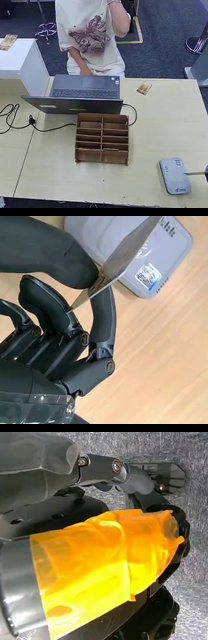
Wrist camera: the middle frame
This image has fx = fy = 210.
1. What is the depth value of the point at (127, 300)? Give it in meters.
Somewhere near 0.255 metres.
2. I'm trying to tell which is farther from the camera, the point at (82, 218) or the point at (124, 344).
Probably the point at (124, 344).
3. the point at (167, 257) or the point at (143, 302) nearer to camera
The point at (167, 257) is in front.
